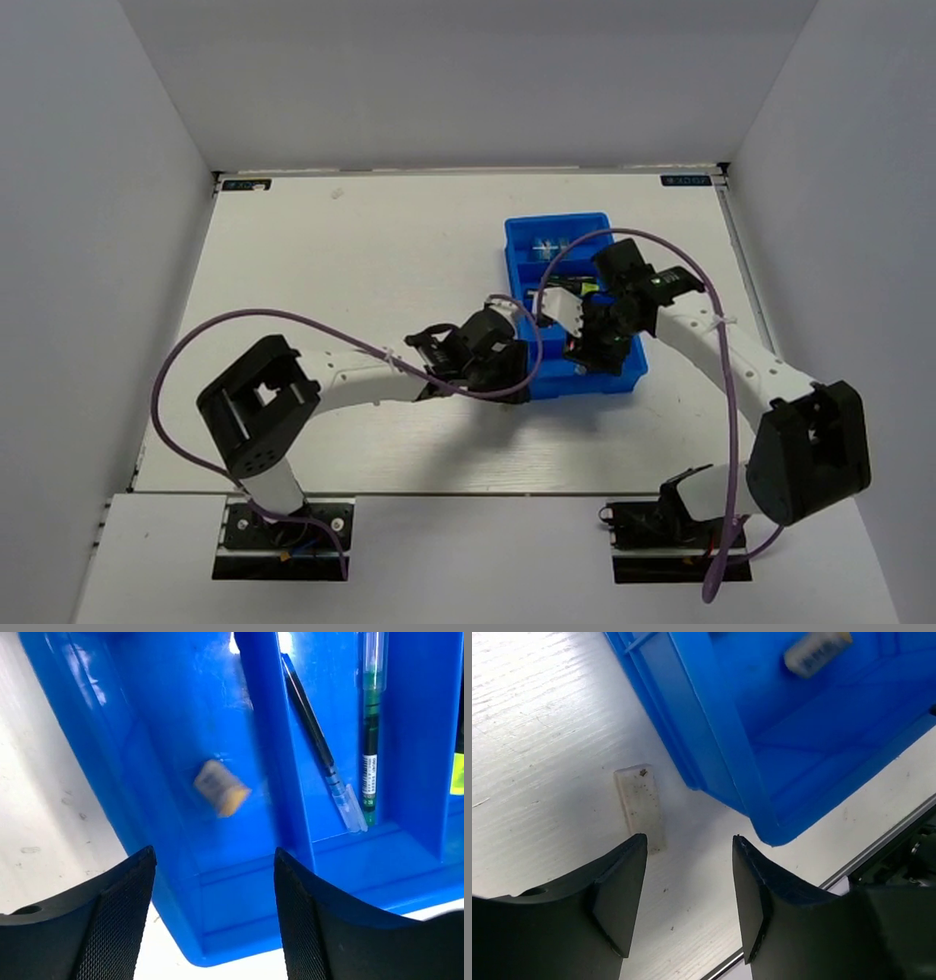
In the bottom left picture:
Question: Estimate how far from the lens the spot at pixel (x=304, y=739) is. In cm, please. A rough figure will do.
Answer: Close to 22 cm.

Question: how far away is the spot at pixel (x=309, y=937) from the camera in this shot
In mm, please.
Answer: Somewhere near 84 mm.

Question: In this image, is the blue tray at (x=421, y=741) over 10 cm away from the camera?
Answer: yep

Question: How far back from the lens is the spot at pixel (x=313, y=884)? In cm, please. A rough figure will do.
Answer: About 10 cm.

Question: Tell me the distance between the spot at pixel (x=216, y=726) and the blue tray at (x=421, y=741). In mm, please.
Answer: 131 mm or so.

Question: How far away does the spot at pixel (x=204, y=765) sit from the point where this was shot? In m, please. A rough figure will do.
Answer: It's roughly 0.22 m from the lens.

